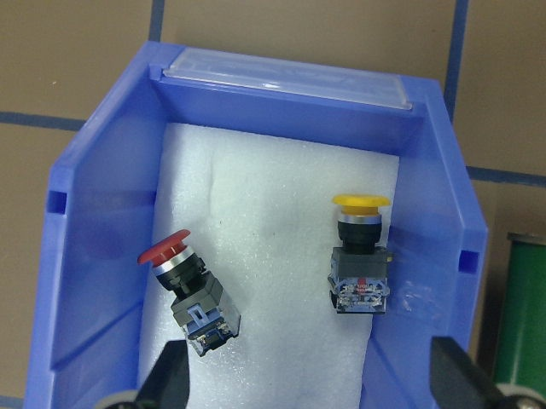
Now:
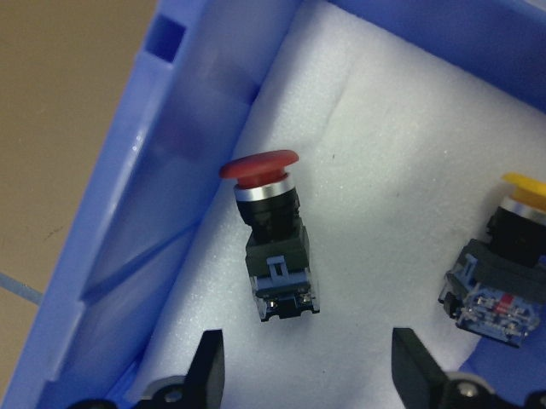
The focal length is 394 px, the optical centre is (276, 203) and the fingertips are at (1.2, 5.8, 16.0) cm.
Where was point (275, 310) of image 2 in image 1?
[208, 345]
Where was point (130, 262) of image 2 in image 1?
[86, 340]
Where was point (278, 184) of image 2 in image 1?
[180, 254]
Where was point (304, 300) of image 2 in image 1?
[225, 330]
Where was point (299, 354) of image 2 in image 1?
[247, 375]
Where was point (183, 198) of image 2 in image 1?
[116, 286]
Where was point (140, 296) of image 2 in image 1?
[105, 362]
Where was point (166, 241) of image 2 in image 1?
[114, 320]
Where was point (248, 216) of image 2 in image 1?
[167, 284]
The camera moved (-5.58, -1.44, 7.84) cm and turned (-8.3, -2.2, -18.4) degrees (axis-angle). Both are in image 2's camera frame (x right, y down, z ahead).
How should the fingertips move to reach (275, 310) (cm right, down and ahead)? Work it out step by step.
In image 1: (208, 345)
Lens distortion: small
Corrected for the turn = (208, 345) rotated by (8.3, 2.2, 18.4) degrees = (195, 259)
Shift in x = 195 - 275 = -80 px
Pixels from centre = 195 - 276 = -81 px
Depth = (focal length * move right - pixels from centre * move ahead) / shift = (394 * (-5.58) - (-81) * 7.84) / (-80) = (-2198.52 - (-635.04)) / (-80) = -1563.48 / (-80) = 19.5 cm
Right of the camera = (x - centre x) * depth / focal length = (275 - 276) * 19.5 / 394 = 0.0 cm
Down from the camera = (y - centre y) * depth / focal length = (310 - 203) * 19.5 / 394 = 5.3 cm
Offset = (right, down, depth) - fingertips = (0.0, 5.3, 19.5) - (1.2, 5.8, 16.0) = (-1.2, -0.5, 3.5) cm
Would closing now pinch that exact spot? no
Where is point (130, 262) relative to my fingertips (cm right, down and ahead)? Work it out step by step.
In image 1: (86, 340)
Lens distortion: small
Corrected for the turn = (86, 340) rotated by (8.3, 2.2, 18.4) degrees = (86, 217)
Shift in y = 217 - 262 = -45 px
Pixels from centre = 217 - 203 = 14 px
Depth = (focal length * move down - pixels from centre * move ahead) / shift = (394 * (-1.44) - 14 * 7.84) / (-45) = (-567.36 - 109.76) / (-45) = -677.12 / (-45) = 15.0 cm
Right of the camera = (x - centre x) * depth / focal length = (130 - 276) * 15.0 / 394 = -5.6 cm
Down from the camera = (y - centre y) * depth / focal length = (262 - 203) * 15.0 / 394 = 2.2 cm
Offset = (right, down, depth) - fingertips = (-5.6, 2.2, 15.0) - (1.2, 5.8, 16.0) = (-6.8, -3.6, -1.0) cm
Would closing now pinch that exact spot? no
